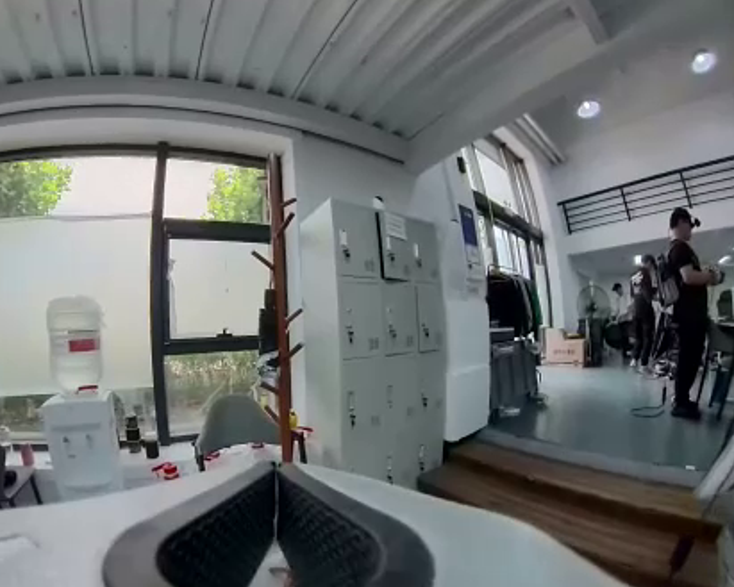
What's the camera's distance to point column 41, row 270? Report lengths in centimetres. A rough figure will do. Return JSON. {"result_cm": 94}
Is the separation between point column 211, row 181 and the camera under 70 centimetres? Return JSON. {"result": false}
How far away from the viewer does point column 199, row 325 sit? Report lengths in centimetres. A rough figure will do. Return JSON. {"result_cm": 158}
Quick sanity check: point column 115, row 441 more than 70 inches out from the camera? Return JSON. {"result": false}
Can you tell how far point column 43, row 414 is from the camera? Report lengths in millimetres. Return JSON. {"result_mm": 515}
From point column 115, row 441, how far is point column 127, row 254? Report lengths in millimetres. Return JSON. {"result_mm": 1228}
